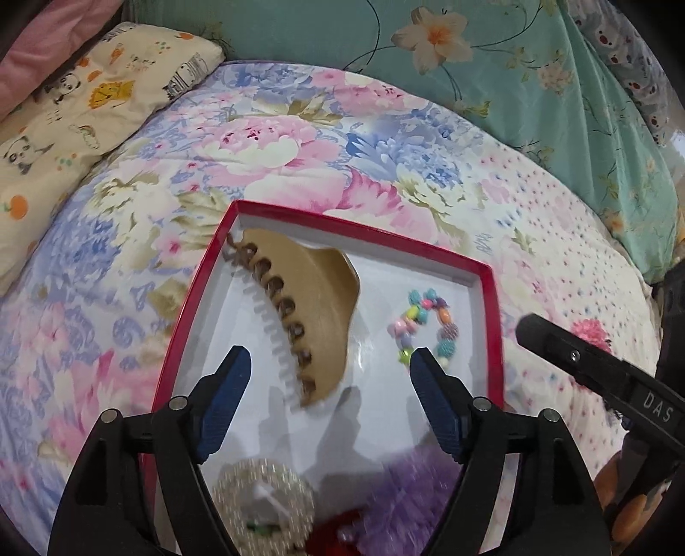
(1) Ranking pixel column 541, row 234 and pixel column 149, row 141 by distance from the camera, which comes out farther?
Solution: pixel column 541, row 234
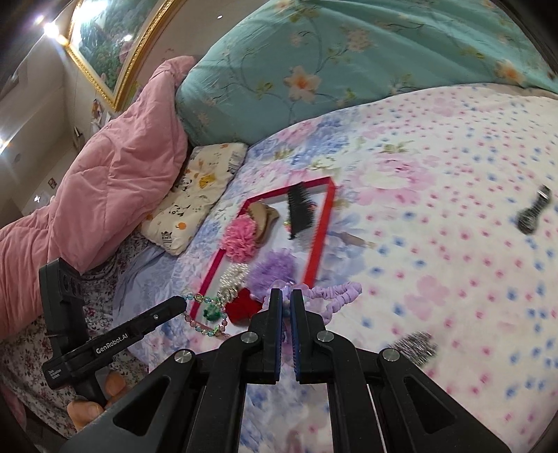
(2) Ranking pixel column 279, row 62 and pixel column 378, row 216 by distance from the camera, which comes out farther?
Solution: pixel column 279, row 62
